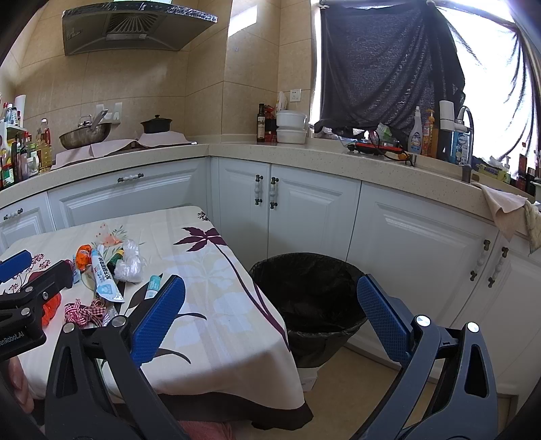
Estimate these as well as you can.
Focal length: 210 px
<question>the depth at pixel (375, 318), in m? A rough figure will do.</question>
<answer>0.08m</answer>
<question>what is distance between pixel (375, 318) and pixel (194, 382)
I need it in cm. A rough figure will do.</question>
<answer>19cm</answer>
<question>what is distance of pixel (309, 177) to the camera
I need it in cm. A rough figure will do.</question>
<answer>65cm</answer>
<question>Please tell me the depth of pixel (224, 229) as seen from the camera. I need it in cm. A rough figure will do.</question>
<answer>107cm</answer>
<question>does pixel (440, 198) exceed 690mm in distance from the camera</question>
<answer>no</answer>
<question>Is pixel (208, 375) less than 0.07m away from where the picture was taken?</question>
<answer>no</answer>
